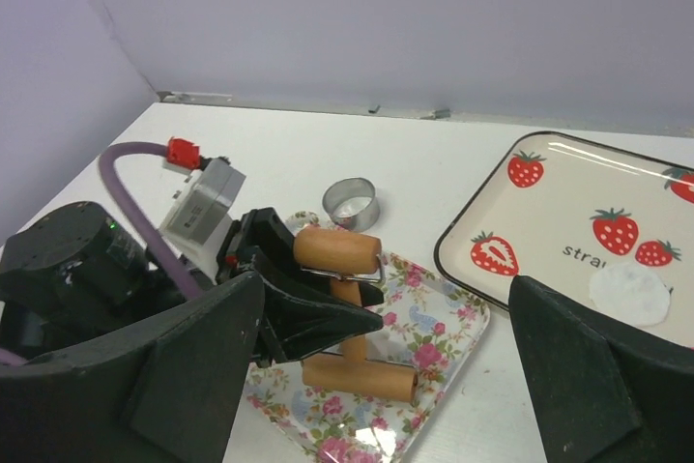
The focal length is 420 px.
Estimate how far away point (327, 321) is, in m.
0.318
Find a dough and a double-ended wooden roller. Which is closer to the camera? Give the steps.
Dough: pixel (628, 291), depth ≈ 41.2 cm
Double-ended wooden roller: pixel (335, 250), depth ≈ 30.1 cm
Compare the depths: 30.1 < 41.2
Closer to the camera: double-ended wooden roller
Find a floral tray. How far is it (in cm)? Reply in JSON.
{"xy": [350, 428], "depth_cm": 38.7}
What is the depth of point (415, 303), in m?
0.458
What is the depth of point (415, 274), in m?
0.476
